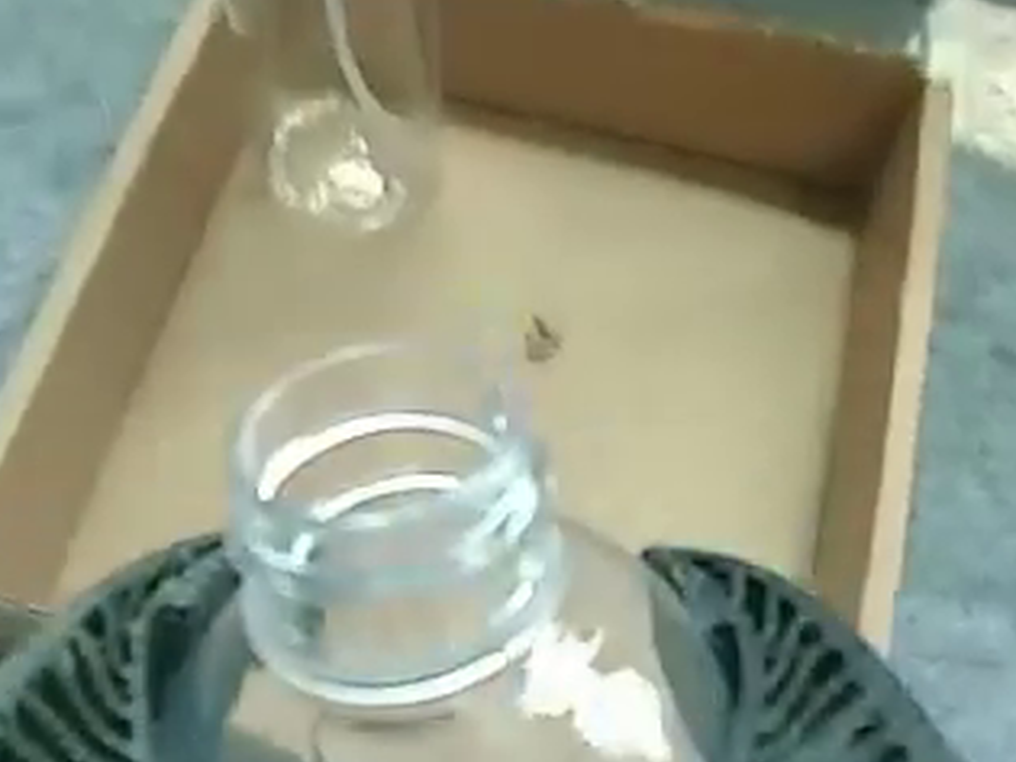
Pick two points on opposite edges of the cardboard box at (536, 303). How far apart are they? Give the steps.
Actual size ≈ 15.9 cm
Endpoints: (46, 303), (930, 303)
Size in the image = 930 − 46 = 884 px
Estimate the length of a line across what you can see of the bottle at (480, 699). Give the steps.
Actual size ≈ 3.9 cm
Endpoints: (162, 699), (720, 699)
Size in the image = 720 − 162 = 558 px
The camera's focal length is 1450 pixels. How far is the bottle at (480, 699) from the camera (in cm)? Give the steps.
Distance from the camera = focal length × actual size / size in the image = 1450 × 3.9 / 558 = 10.1 cm
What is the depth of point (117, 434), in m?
0.285
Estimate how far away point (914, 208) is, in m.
0.276
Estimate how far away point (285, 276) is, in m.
0.308
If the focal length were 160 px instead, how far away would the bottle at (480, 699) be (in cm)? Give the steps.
Distance from the camera = focal length × actual size / size in the image = 160 × 3.9 / 558 = 1.1 cm
